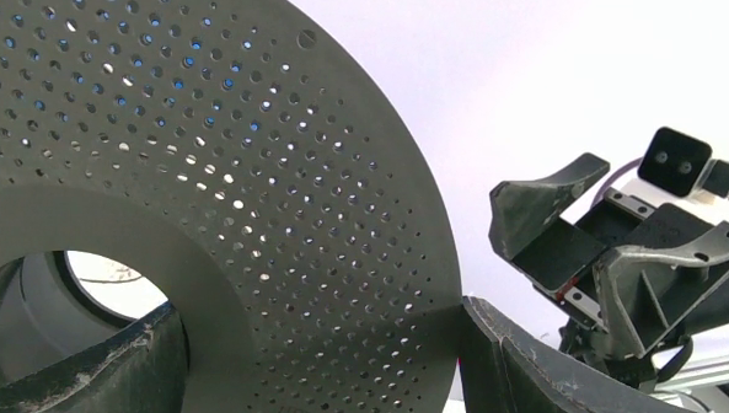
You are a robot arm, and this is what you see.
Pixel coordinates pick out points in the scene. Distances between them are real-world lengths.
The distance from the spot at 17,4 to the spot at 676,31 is 31.6 inches.
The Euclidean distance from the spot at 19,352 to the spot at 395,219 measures 4.0 inches.
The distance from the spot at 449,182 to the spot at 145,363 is 28.1 inches.
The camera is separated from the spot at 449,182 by 31.3 inches.
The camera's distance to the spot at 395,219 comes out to 4.8 inches.
